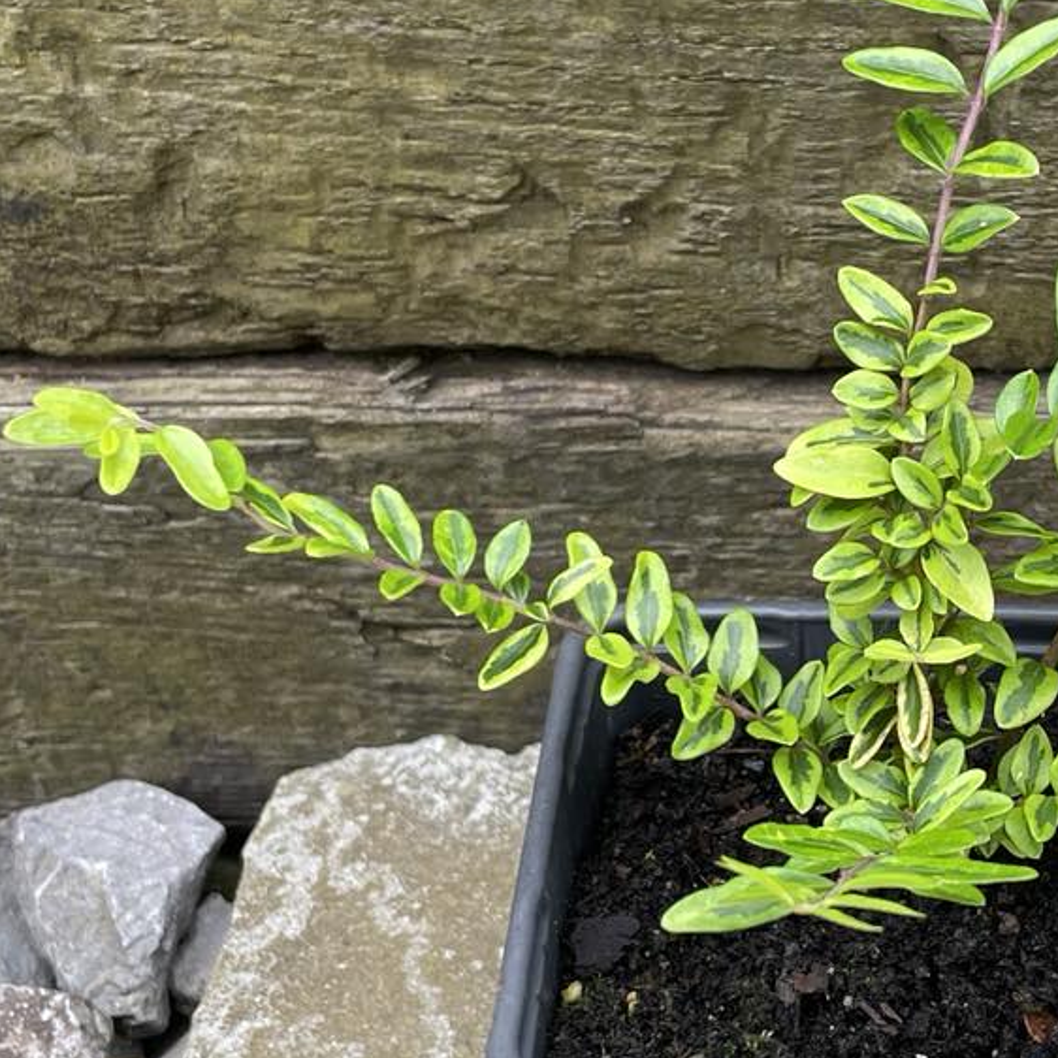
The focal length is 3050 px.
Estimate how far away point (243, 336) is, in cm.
56.8
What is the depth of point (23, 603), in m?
0.603
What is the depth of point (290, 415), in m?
0.574
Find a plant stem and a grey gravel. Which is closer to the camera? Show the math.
Plant stem: at (981, 80), depth: about 42.6 cm
Grey gravel: at (113, 889), depth: about 59.8 cm
Compare the depths: 42.6 < 59.8
Closer to the camera: plant stem
